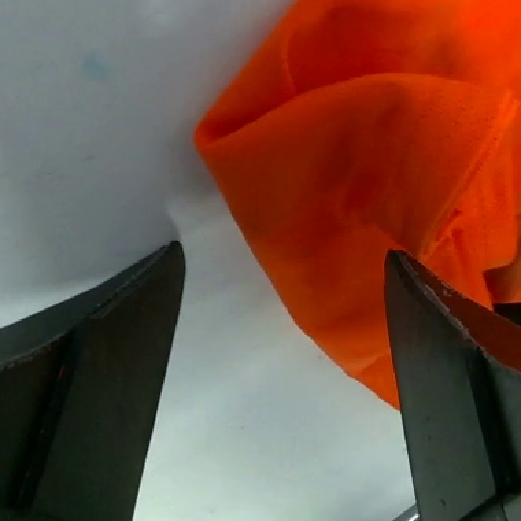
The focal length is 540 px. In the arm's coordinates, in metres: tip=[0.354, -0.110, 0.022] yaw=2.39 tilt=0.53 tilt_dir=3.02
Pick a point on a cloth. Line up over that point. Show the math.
Cloth: at (501, 99)
Going straight down, the gripper lands at: (279, 257)
Gap right in the picture ≈ 0.050 m
Gap up in the picture ≈ 0.046 m
Picture right, in the arm's axes = (cos(yaw), sin(yaw)) = (cos(2.39), sin(2.39)) = (-0.731, 0.683)
Picture up, in the arm's axes = (-sin(yaw), cos(yaw)) = (-0.683, -0.731)
Move = gap right * picture right + gap up * picture up = 0.050 * (-0.731, 0.683) + 0.046 * (-0.683, -0.731) = (-0.068, 0.001) m
Goal = tip + move = (0.354, -0.110) + (-0.068, 0.001) = (0.286, -0.109) m
Distance to move = sqrt((-0.068)^2 + 0.001^2) = 0.068 m
Lined up to begin with (within 0.02 m)? 0.068 >= 0.02, so no
